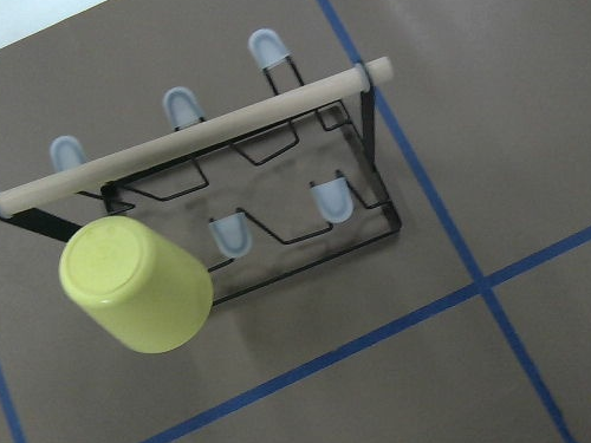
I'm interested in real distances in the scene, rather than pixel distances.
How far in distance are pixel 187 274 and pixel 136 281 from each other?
0.134 ft

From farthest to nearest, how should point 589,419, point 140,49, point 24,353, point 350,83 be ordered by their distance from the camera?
point 140,49 → point 24,353 → point 589,419 → point 350,83

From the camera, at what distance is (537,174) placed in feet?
1.51

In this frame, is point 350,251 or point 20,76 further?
point 20,76

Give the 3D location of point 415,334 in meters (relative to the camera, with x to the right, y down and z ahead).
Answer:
(0.098, 0.092, 0.443)

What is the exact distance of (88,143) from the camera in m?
0.52

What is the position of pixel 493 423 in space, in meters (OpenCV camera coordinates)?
(0.154, 0.158, 0.421)

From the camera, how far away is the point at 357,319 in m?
0.45

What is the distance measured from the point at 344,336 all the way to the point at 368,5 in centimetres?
30.5

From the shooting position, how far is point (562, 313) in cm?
43.2

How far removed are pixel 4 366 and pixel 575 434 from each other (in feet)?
1.54

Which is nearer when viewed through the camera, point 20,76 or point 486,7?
point 486,7

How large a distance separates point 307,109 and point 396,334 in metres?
0.22

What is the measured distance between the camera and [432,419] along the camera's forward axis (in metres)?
0.43

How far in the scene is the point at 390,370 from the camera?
44.0 centimetres

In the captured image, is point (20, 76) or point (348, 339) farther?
point (20, 76)

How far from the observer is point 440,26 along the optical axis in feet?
1.64

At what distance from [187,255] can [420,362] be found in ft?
0.68

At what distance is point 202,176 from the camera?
0.49 m

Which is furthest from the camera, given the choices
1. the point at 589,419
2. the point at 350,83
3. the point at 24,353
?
the point at 24,353

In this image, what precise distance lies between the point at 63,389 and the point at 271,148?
270 mm

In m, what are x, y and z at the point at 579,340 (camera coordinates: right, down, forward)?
(0.226, 0.095, 0.426)

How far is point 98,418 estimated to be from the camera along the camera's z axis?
461mm
